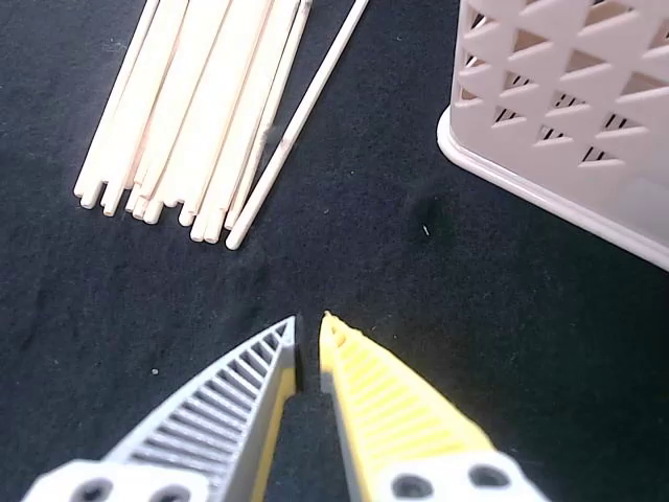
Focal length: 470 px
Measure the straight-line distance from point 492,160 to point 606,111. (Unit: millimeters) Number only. 54
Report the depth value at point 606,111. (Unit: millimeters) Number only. 130
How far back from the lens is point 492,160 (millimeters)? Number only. 183
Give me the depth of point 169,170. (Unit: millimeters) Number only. 207
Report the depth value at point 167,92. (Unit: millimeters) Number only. 224
